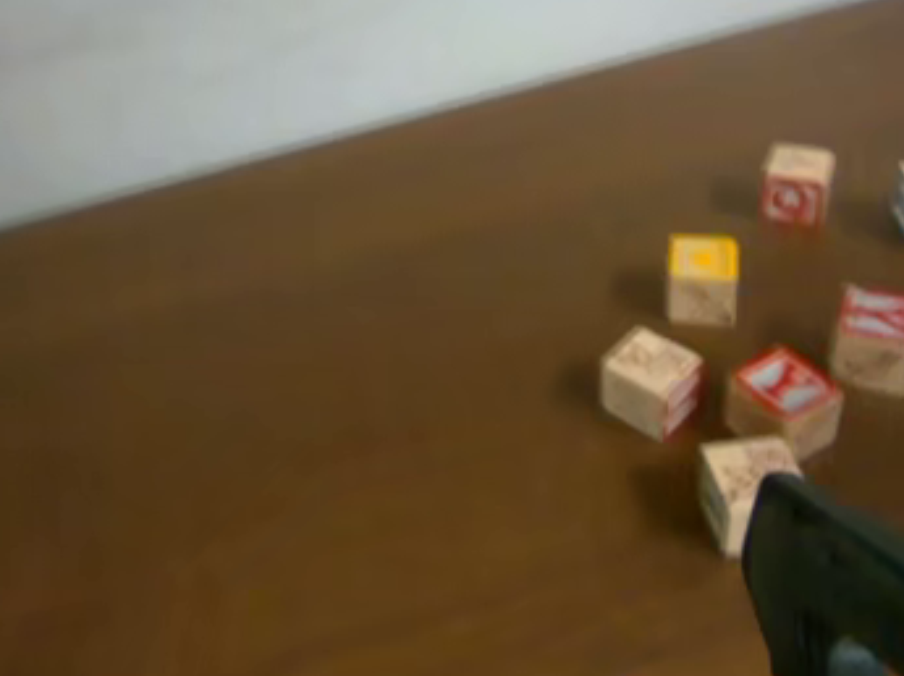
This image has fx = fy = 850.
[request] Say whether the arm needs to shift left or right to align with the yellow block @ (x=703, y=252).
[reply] right
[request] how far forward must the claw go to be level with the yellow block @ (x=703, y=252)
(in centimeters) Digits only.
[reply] 29.9
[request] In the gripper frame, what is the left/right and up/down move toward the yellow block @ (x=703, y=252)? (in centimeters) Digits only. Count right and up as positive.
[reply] [18.2, -12.4]
